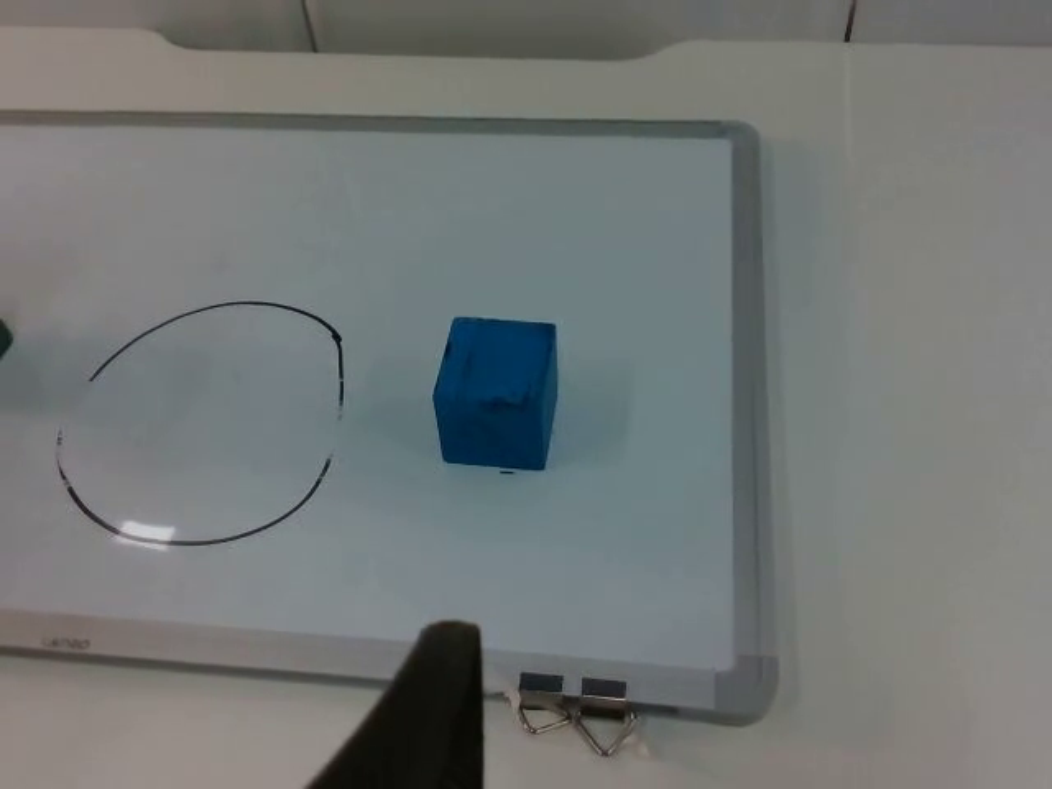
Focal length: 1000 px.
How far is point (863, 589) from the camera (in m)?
0.420
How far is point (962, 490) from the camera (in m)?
0.447
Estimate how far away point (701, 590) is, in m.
0.418
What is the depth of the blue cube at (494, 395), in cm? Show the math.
True span ≈ 6.6 cm
Edge pixels: (489, 465), (500, 321)
Span in pixels = sqrt((500 - 489)^2 + (465 - 321)^2) = 144 px
Depth = focal length * true span / span in pixels = 1000 * 6.6 / 144 = 45.8 cm
